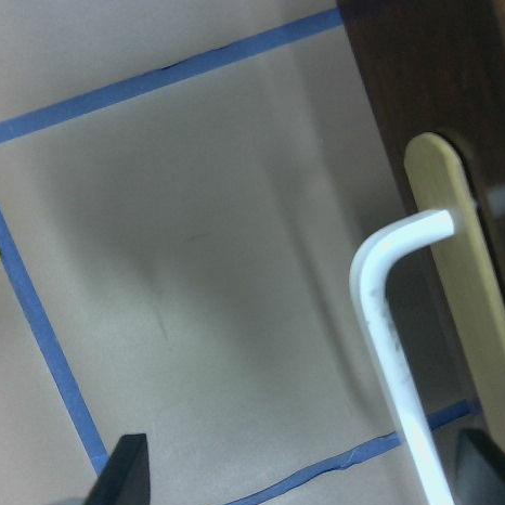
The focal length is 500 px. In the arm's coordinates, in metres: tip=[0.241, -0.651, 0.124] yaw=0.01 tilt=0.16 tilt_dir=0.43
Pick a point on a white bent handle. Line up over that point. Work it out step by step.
White bent handle: pixel (414, 232)
Going straight down, the gripper lands at: (250, 353)
Gap right in the image ≈ 0.030 m
Gap up in the image ≈ 0.067 m
Image right, in the arm's axes = (cos(yaw), sin(yaw)) = (cos(0.01), sin(0.01)) = (1.000, 0.010)
Image up, in the arm's axes = (-sin(yaw), cos(yaw)) = (-0.010, 1.000)
Move = gap right × image right + gap up × image up = 0.030 × (1.000, 0.010) + 0.067 × (-0.010, 1.000) = (0.029, 0.067) m
New position = tip + move = (0.241, -0.651) + (0.029, 0.067) = (0.270, -0.584) m
Distance to move = √(0.029² + 0.067²) = 0.073 m
Lined up already (within 0.02 m)? 0.073 ≥ 0.02, so no
